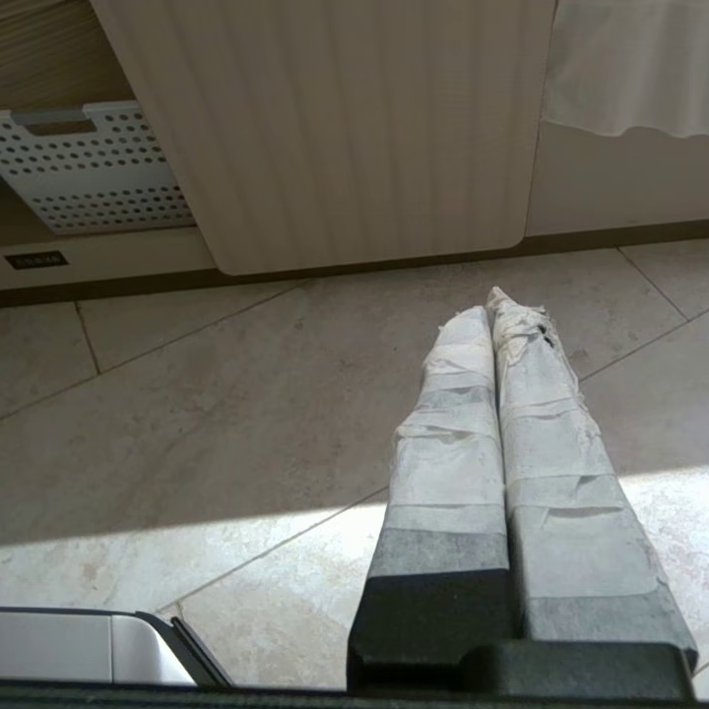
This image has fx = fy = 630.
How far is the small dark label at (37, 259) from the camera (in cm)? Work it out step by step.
Real span: about 6.9 cm
Edge pixels: (9, 262), (64, 257)
Apparent span = sqrt((64 - 9)^2 + (262 - 257)^2) = 55 px
Depth = focal length * real span / apparent span = 630 * 6.9 / 55 = 79.0 cm
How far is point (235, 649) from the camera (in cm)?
63.9
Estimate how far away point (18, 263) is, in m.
0.808
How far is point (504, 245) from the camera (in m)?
0.848
